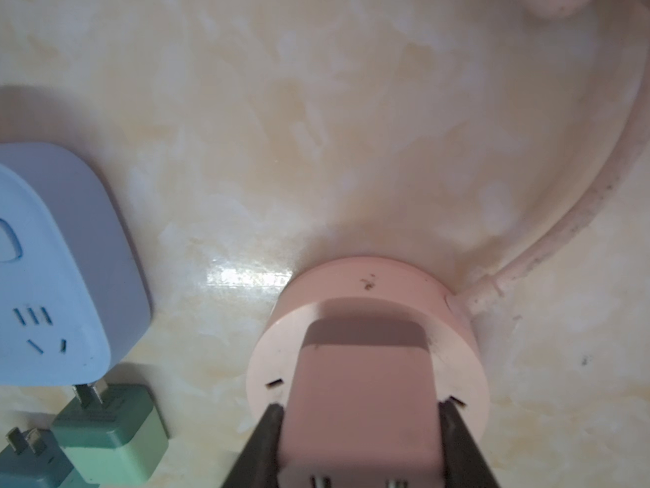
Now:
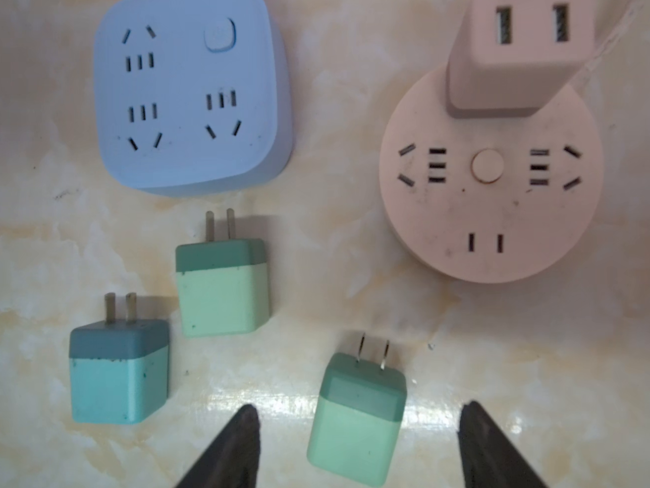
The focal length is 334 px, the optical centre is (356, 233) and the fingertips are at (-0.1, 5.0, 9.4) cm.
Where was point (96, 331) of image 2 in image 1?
[8, 472]
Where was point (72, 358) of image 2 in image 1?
out of view
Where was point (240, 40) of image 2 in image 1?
[26, 249]
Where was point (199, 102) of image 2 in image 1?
[8, 316]
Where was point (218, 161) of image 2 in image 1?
[56, 374]
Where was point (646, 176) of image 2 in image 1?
[543, 367]
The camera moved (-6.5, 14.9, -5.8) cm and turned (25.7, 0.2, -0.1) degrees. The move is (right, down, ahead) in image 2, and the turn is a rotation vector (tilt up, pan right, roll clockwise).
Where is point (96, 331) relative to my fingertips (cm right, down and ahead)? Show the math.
In image 1: (8, 472)
Lens distortion: small
With the camera's turn undone = (8, 472) rotated by (-25.7, -0.2, 0.1) degrees = (-239, 844)
Disparity in y = 844 − 331 = 513 px
Pixels from centre = 844 − 233 = 611 px
Depth = (focal length × move down − pixels from centre × move ahead) / disparity = (334 × 14.9 − 611 × (-5.8)) / 513 = (4976.6 − (-3543.8)) / 513 = 8520.4 / 513 = 16.6 cm
Right of the camera ≈ -13.0 cm
Down from the camera ≈ 4.6 cm
From the fingertips = (right, down, depth) − fingertips = (-13.0, 4.6, 16.6) − (-0.1, 5.0, 9.4) = (-12.9, -0.4, 7.2) cm
Would the fingertips close on that exact spot? no
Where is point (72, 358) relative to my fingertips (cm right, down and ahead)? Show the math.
In image 1: out of view, so can't triangulate
Depth ≈ 17.1 cm
Right of the camera ≈ -14.6 cm
Down from the camera ≈ 6.0 cm
From the fingertips = (right, down, depth) − fingertips = (-14.6, 6.0, 17.1) − (-0.1, 5.0, 9.4) = (-14.5, 1.0, 7.7) cm
Would the fingertips close on that exact spot? no
